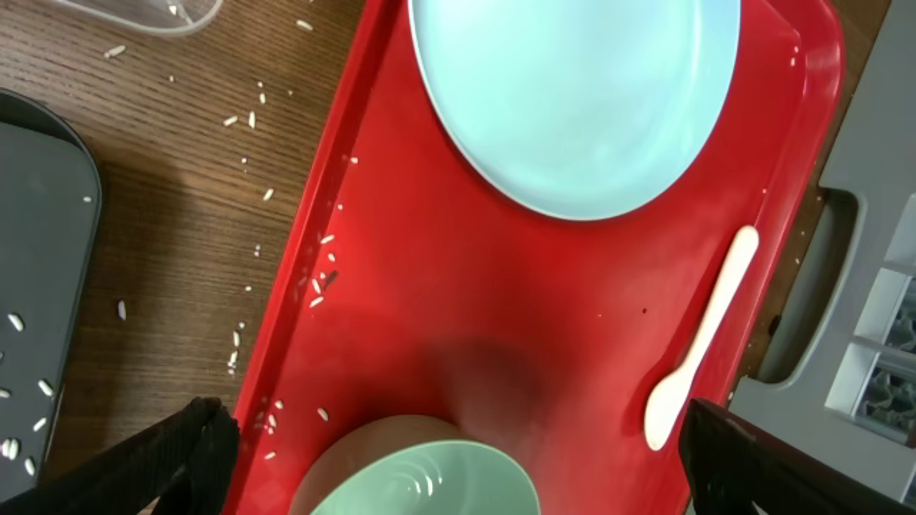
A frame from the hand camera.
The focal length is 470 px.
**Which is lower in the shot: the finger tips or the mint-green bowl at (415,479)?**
the mint-green bowl at (415,479)

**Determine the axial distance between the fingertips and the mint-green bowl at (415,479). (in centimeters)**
about 9.1 centimeters

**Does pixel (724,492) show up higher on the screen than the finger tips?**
no

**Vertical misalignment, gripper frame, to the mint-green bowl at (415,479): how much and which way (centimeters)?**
down 13.2 centimeters

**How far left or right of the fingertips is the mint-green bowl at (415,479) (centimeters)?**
left 2.1 centimeters

